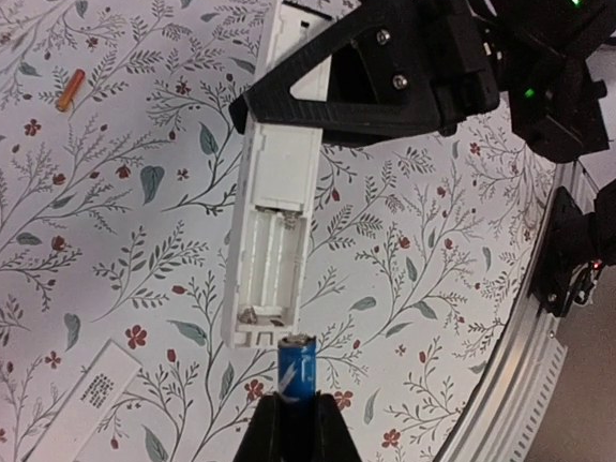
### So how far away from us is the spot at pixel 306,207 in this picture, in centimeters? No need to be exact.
15 centimeters.

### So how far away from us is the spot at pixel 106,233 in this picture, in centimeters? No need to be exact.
25 centimeters.

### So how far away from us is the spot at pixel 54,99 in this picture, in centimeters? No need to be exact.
26 centimeters.

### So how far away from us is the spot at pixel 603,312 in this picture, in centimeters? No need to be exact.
44 centimeters.

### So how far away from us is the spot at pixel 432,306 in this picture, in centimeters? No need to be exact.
33 centimeters.

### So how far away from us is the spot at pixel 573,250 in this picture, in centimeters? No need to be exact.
39 centimeters.

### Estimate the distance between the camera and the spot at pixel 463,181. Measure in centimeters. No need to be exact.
Around 39 centimeters.

